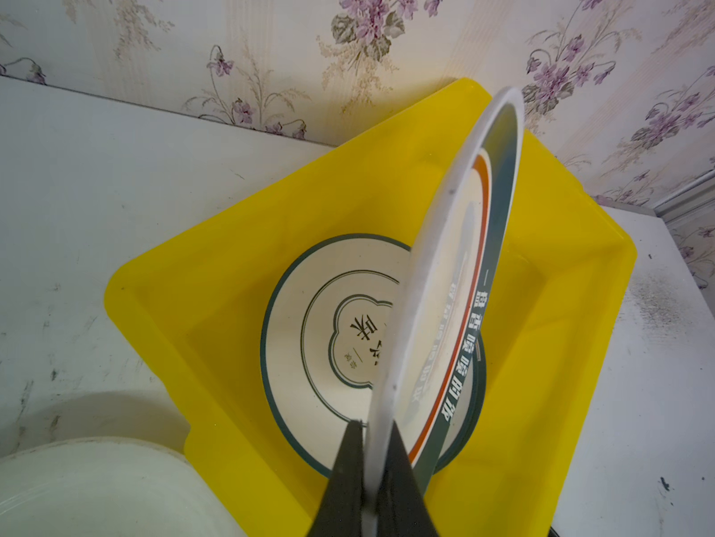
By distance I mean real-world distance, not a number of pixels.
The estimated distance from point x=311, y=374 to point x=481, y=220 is 0.152 metres.
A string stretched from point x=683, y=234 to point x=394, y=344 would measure 0.797 metres.
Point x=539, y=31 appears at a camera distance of 0.300 metres.
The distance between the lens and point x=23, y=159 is 0.249 metres.
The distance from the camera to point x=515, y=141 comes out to 0.148 metres.
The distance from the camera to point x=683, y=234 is 0.554 metres.
